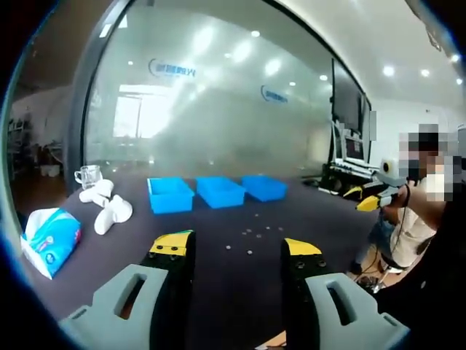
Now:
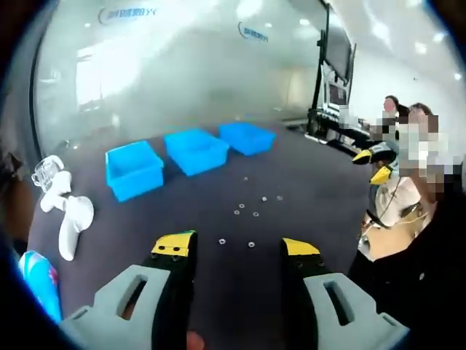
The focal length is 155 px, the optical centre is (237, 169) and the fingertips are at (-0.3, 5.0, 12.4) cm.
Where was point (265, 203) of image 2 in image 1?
[268, 231]
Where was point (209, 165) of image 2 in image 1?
[229, 203]
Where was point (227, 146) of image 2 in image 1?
[245, 190]
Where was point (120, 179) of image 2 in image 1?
[158, 197]
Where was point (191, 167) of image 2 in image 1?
[215, 202]
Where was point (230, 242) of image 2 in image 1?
[236, 251]
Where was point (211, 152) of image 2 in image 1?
[232, 192]
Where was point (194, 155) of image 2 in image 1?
[218, 193]
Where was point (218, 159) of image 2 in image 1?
[237, 199]
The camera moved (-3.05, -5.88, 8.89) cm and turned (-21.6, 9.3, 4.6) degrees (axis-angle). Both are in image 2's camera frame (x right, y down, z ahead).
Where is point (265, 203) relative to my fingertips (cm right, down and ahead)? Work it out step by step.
In image 1: (268, 231)
Lens distortion: too large to triangulate
Depth by eye ≈ 28.5 cm
Right of the camera ≈ 5.3 cm
Down from the camera ≈ 6.4 cm
Offset = (right, down, depth) - fingertips = (5.3, 6.4, 28.5) - (-0.3, 5.0, 12.4) = (5.6, 1.4, 16.1) cm
Between the fingers? no
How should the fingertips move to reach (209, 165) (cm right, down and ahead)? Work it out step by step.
In image 1: (229, 203)
Lens distortion: too large to triangulate
Depth by eye ≈ 35.8 cm
Right of the camera ≈ -6.5 cm
Down from the camera ≈ -1.1 cm
Offset = (right, down, depth) - fingertips = (-6.5, -1.1, 35.8) - (-0.3, 5.0, 12.4) = (-6.2, -6.1, 23.4) cm
Between the fingers? no
